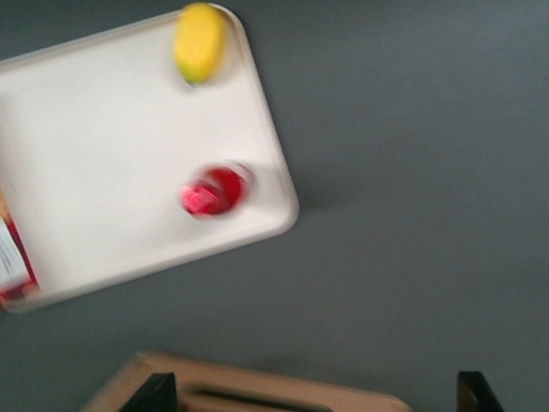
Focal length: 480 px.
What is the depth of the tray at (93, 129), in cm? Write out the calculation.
True size ≈ 31.6 cm
Opposite edges: (3, 188), (267, 109)
Size in the image = √((267 - 3)² + (188 - 109)²) = 276 px
Distance = focal length · true size / size in the image = 480 · 31.6 / 276 = 55.0 cm
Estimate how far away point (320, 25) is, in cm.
54.3
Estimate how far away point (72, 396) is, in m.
0.585
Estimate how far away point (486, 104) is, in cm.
57.2
